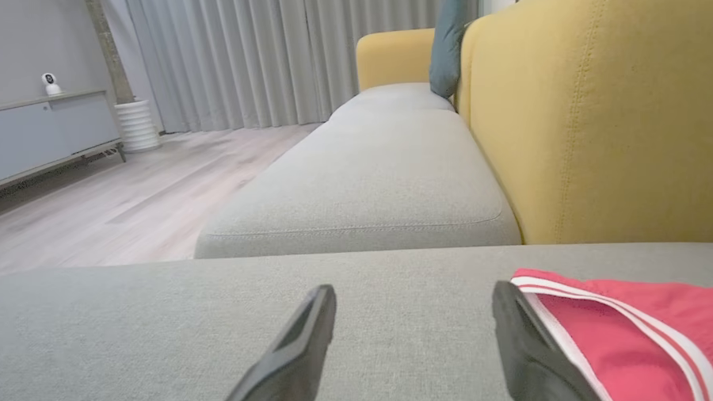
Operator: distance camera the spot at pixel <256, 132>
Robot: 145.6 in
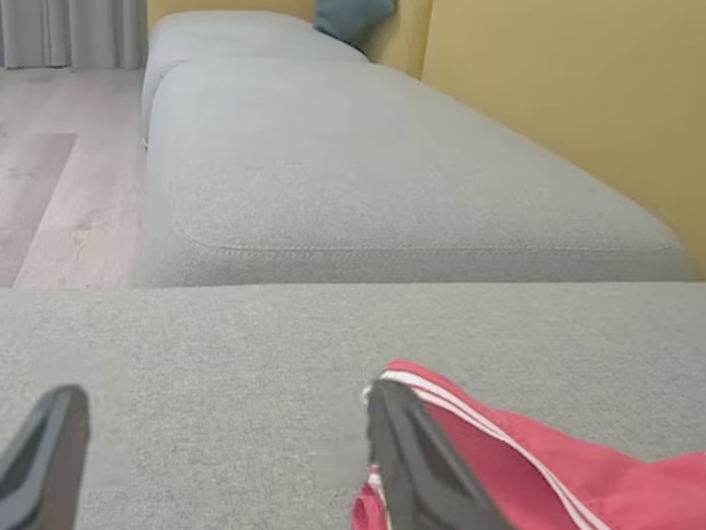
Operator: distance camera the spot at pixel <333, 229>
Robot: 27.9 in
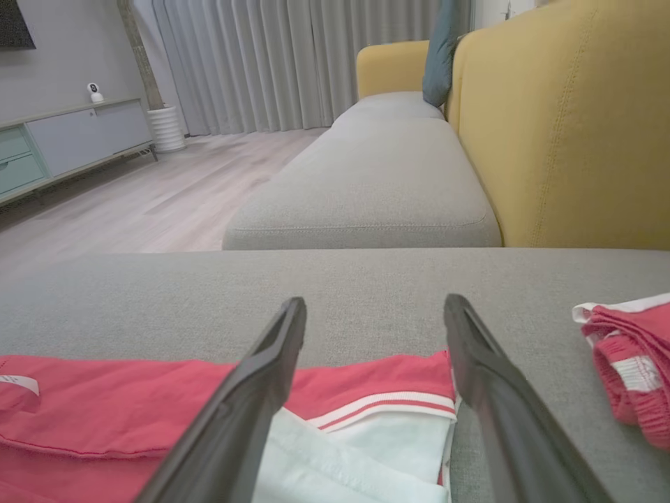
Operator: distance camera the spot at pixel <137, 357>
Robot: 12.9 in
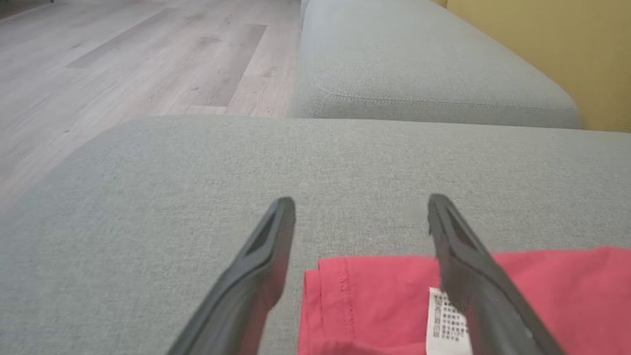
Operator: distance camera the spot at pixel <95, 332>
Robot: 8.0 in
